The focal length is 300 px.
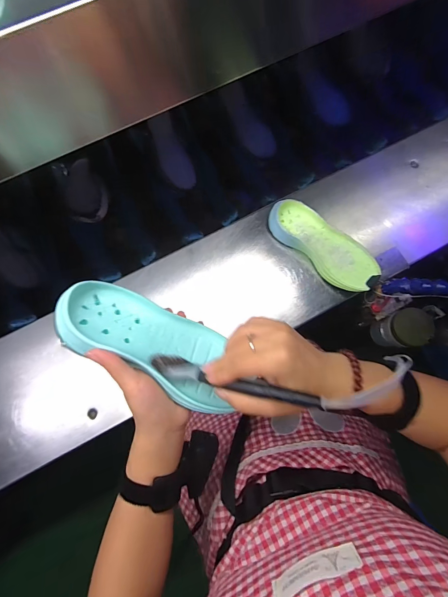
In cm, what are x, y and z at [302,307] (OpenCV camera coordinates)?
(14.6, 1.5, 54.9)

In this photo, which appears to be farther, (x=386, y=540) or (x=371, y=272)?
(x=371, y=272)

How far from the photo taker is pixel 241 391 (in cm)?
26.5

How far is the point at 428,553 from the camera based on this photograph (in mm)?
207

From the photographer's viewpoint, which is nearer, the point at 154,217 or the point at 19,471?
the point at 19,471

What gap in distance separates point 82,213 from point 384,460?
631 millimetres

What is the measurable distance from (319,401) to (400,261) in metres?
0.458

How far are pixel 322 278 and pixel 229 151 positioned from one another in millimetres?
354

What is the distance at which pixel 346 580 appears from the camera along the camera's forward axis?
0.666ft

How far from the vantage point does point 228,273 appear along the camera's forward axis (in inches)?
22.64

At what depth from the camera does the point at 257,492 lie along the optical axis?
1.194 ft

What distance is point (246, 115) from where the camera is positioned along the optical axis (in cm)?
63.7

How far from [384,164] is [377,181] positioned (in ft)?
0.136

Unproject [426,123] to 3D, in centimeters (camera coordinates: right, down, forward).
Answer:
(49.9, -43.2, 69.5)

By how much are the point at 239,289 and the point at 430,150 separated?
51.3cm

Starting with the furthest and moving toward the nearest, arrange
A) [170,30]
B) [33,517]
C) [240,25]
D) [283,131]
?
1. [33,517]
2. [283,131]
3. [240,25]
4. [170,30]

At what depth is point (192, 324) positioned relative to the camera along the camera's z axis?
354 mm

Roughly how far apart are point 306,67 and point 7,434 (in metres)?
0.935

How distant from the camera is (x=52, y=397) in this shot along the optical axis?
1.837 ft

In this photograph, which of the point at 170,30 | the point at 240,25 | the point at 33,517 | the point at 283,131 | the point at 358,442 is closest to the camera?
the point at 358,442

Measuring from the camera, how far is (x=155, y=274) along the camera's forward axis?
0.574 metres

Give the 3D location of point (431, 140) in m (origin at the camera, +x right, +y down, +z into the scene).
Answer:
(0.450, -0.345, 0.613)

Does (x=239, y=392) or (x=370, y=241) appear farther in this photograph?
(x=370, y=241)
